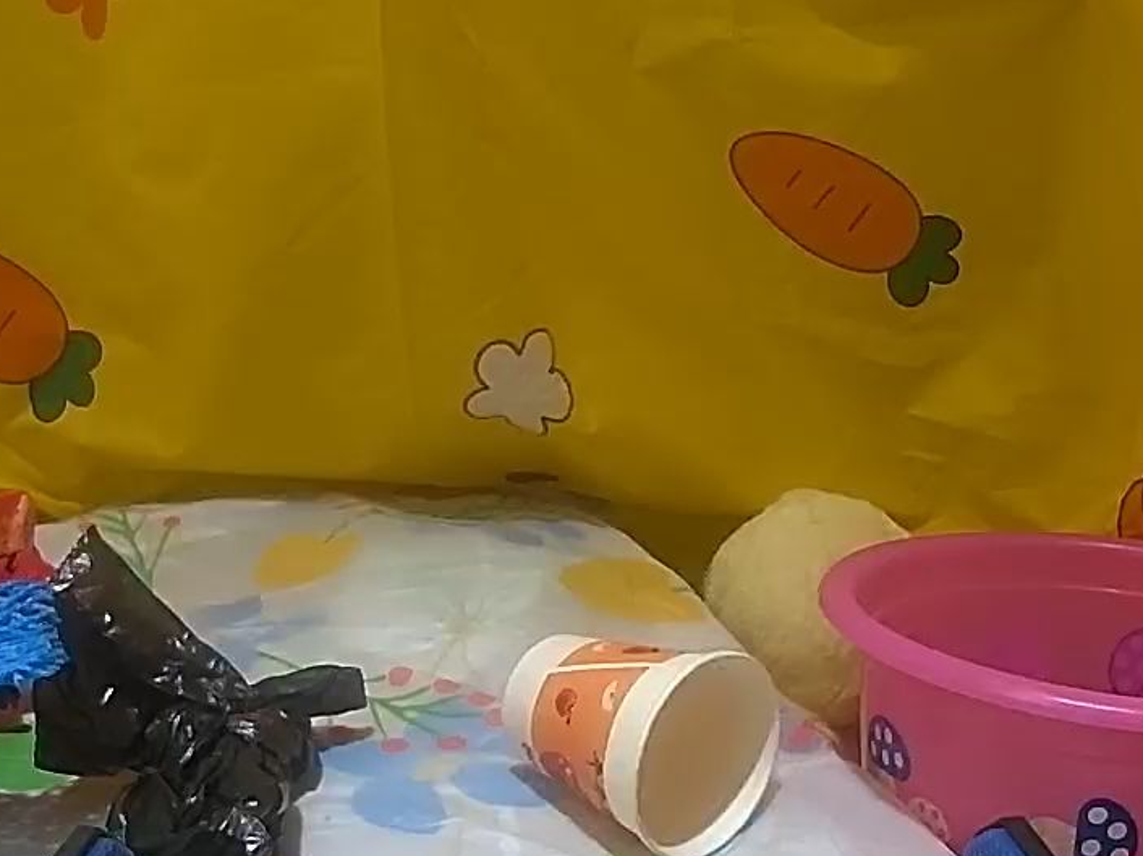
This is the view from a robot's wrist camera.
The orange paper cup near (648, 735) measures 6.1 cm across.
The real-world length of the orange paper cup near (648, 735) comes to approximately 9.0 cm.
